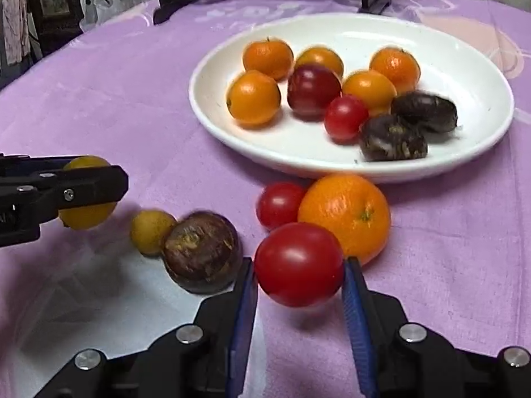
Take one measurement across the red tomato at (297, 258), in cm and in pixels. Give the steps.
Physical size ≈ 2.9 cm
Opposite edges: (289, 224), (309, 305)
Size in the image = √((309 - 289)² + (305 - 224)²) = 83 px
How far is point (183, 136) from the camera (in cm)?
25.8
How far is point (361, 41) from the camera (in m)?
0.338
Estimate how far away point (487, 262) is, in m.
0.165
